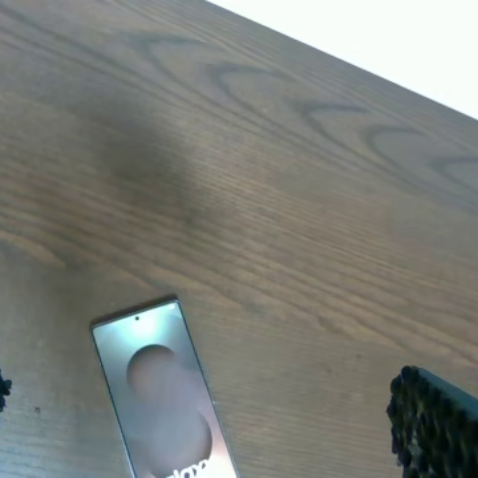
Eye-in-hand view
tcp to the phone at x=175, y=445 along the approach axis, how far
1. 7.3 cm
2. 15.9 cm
2. 15.9 cm
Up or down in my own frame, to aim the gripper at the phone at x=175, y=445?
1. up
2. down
2. down
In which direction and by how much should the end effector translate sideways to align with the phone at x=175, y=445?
Left by 1.7 cm
